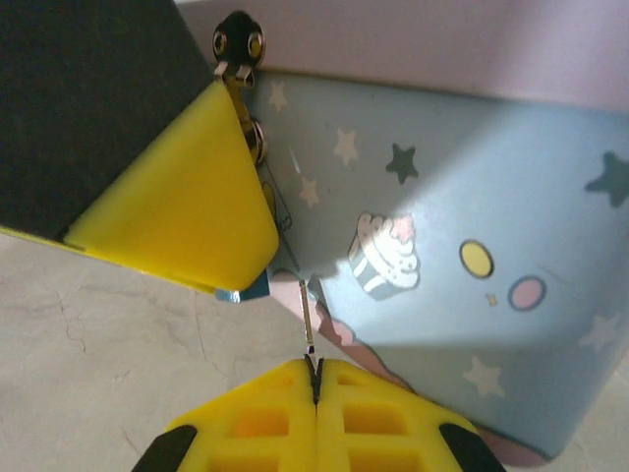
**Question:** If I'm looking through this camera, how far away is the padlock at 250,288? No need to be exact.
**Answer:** About 9 centimetres

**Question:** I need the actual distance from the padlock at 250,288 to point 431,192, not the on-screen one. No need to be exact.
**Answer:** About 5 centimetres

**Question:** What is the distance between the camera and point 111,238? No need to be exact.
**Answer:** About 6 centimetres

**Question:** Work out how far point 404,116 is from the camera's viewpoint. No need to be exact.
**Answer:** About 6 centimetres

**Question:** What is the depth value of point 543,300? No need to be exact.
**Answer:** About 5 centimetres

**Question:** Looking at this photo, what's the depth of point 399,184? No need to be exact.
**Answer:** About 6 centimetres

